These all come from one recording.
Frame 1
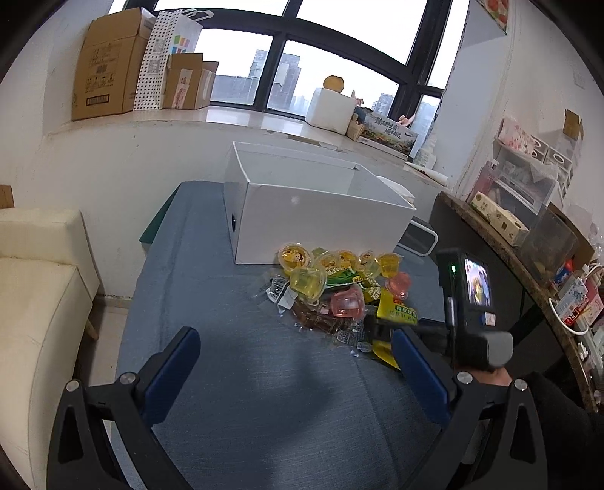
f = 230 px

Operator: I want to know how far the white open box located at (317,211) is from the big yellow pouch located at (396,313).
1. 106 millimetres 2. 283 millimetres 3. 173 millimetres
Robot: 3
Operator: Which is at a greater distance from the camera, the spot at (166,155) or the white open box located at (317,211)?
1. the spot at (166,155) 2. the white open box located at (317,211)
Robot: 1
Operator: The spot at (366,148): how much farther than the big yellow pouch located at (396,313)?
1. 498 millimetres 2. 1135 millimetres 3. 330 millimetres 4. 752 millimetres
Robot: 1
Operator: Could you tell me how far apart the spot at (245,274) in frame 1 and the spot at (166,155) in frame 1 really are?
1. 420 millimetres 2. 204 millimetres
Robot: 1
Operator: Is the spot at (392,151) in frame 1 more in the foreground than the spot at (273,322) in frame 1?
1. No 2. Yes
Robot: 1
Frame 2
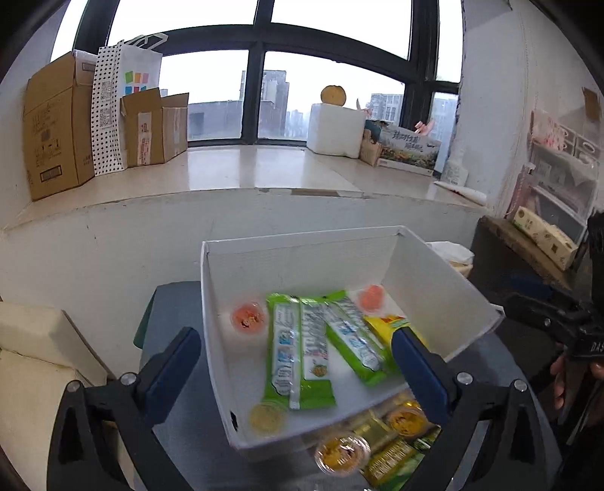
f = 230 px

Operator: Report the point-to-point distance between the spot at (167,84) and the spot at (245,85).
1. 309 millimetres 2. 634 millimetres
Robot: 1
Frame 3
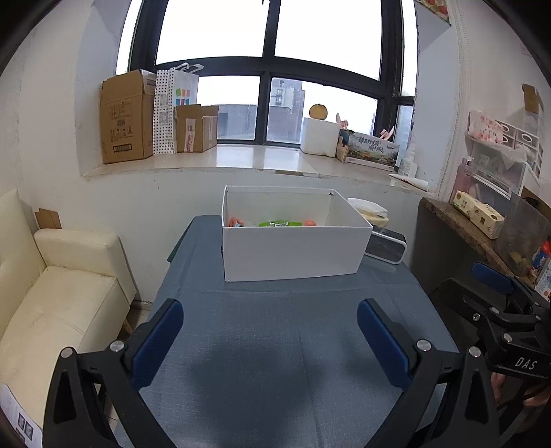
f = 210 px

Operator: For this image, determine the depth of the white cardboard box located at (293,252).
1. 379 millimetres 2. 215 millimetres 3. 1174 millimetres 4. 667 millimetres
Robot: 1
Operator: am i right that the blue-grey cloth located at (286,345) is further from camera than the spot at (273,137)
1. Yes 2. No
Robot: 2
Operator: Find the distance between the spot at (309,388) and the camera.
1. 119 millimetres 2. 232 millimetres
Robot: 2
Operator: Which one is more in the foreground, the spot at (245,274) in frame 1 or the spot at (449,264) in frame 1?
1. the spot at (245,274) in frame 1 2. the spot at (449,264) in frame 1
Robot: 2
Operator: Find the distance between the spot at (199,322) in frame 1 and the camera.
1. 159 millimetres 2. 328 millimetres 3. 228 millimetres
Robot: 3
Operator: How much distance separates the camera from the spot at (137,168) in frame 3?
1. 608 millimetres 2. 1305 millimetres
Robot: 1
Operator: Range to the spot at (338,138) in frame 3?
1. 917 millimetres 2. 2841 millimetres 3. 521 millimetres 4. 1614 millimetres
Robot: 1
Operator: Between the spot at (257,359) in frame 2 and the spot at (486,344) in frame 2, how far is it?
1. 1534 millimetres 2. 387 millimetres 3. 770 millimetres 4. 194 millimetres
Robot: 2
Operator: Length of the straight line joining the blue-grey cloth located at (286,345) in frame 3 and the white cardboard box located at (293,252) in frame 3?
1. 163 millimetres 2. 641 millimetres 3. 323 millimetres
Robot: 1
